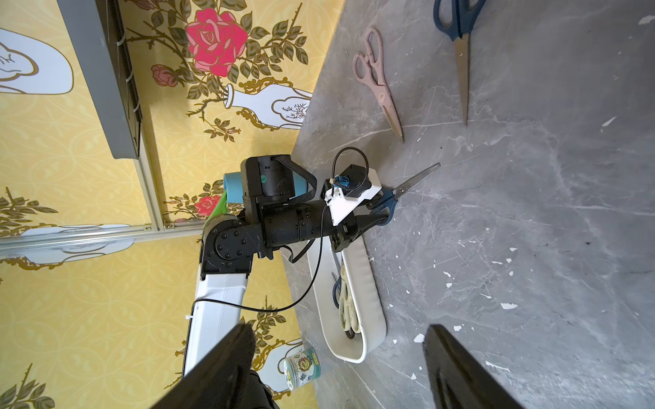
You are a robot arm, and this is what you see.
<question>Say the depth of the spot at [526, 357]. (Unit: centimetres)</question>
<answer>approximately 24.7 cm</answer>
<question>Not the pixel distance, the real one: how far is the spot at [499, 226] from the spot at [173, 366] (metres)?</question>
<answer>approximately 0.907 m</answer>
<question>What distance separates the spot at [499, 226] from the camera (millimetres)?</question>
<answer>approximately 260 mm</answer>
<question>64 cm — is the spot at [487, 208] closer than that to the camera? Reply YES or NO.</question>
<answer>YES</answer>
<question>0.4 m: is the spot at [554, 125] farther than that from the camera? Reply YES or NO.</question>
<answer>NO</answer>
